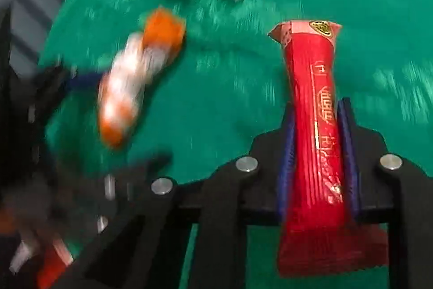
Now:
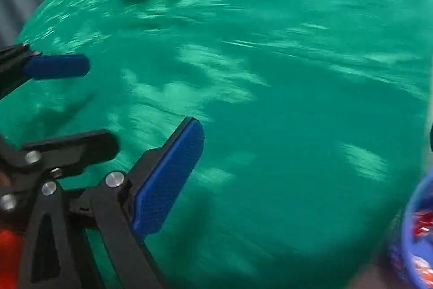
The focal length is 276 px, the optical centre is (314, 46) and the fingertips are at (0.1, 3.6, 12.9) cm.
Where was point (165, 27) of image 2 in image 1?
[221, 54]
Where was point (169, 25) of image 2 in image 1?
[226, 51]
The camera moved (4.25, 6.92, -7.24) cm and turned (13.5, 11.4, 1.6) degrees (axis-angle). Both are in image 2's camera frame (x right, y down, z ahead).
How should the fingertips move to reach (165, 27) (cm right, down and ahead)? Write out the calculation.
Same point in image 1: (221, 54)
Lens distortion: large, but it mostly cancels out here
Corrected for the turn = (221, 54) rotated by (-13.5, -11.4, -1.6) degrees = (150, 129)
Shift in y = 129 - 27 = 102 px
Pixels from centre = 129 - 46 = 83 px
Depth = (focal length * move down - pixels from centre * move ahead) / shift = (276 * 6.92 - 83 * (-7.24)) / 102 = (1909.92 - (-600.92)) / 102 = 2510.84 / 102 = 24.6 cm
Right of the camera: about -14.9 cm
Down from the camera: about -1.9 cm
From the fingertips = (right, down, depth) - fingertips = (-14.9, -1.9, 24.6) - (0.1, 3.6, 12.9) = (-15.0, -5.5, 11.7) cm
Between the fingers? no
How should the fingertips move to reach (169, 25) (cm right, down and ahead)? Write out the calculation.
Same point in image 1: (226, 51)
Lens distortion: large, but it mostly cancels out here
Corrected for the turn = (226, 51) rotated by (-13.5, -11.4, -1.6) degrees = (157, 125)
Shift in y = 125 - 25 = 100 px
Pixels from centre = 125 - 46 = 79 px
Depth = (focal length * move down - pixels from centre * move ahead) / shift = (276 * 6.92 - 79 * (-7.24)) / 100 = (1909.92 - (-571.96)) / 100 = 2481.88 / 100 = 24.8 cm
Right of the camera: about -14.5 cm
Down from the camera: about -2.0 cm
From the fingertips = (right, down, depth) - fingertips = (-14.5, -2.0, 24.8) - (0.1, 3.6, 12.9) = (-14.6, -5.6, 11.9) cm
Between the fingers? no
